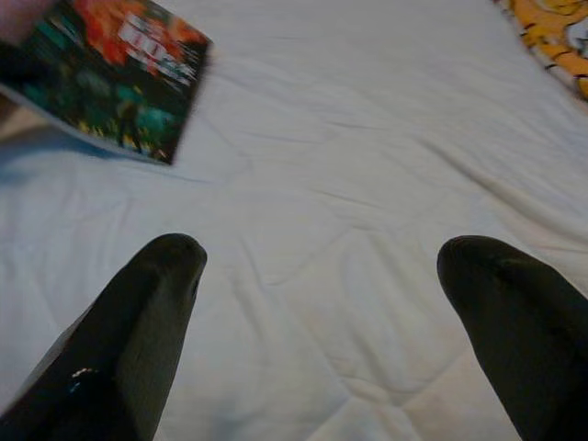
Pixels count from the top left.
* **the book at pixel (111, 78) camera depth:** 34.0 cm
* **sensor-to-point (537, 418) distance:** 7.0 cm
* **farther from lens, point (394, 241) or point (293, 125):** point (293, 125)
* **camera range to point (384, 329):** 26.7 cm
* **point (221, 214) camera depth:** 31.0 cm
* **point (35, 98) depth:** 28.9 cm
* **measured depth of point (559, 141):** 43.2 cm
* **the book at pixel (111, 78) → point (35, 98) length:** 7.0 cm
